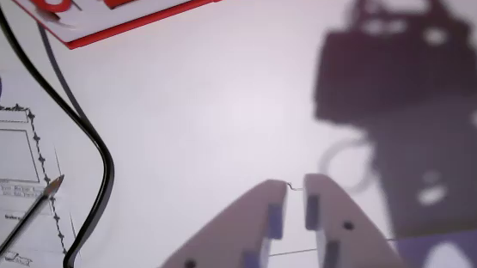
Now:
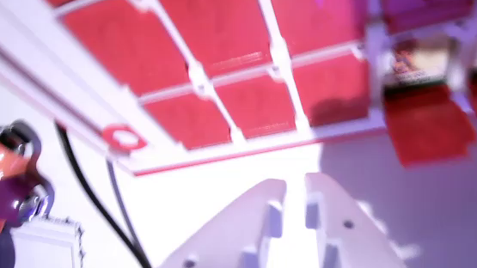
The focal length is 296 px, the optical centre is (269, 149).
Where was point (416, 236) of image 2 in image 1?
[323, 80]
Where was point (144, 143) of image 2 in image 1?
[69, 3]
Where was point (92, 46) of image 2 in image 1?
out of view
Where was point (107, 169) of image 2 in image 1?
[44, 50]
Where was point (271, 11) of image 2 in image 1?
out of view
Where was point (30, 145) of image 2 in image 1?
out of view
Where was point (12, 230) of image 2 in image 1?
out of view
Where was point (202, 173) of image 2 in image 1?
[134, 43]
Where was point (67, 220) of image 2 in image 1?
[17, 107]
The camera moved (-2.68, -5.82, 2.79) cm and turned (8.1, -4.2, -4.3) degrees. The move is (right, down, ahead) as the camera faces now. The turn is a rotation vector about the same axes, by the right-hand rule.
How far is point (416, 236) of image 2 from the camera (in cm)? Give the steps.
Same point in image 1: (323, 80)
Lens distortion: small
With the camera's turn undone = (323, 80) rotated by (-8.1, 4.2, 4.3) degrees = (348, 127)
Shift in y = 127 - 236 = -109 px
Pixels from centre = 127 - 149 = -22 px
Depth = (focal length * move down - pixels from centre * move ahead) / shift = (296 * (-5.82) - (-22) * 2.79) / (-109) = (-1722.72 - (-61.38)) / (-109) = -1661.34 / (-109) = 15.2 cm
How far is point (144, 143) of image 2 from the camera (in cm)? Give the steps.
Same point in image 1: (69, 3)
Lens distortion: small
With the camera's turn undone = (69, 3) rotated by (-8.1, 4.2, 4.3) degrees = (118, 45)
Shift in y = 45 - 143 = -98 px
Pixels from centre = 45 - 149 = -104 px
Depth = (focal length * move down - pixels from centre * move ahead) / shift = (296 * (-5.82) - (-104) * 2.79) / (-98) = (-1722.72 - (-290.16)) / (-98) = -1432.56 / (-98) = 14.6 cm
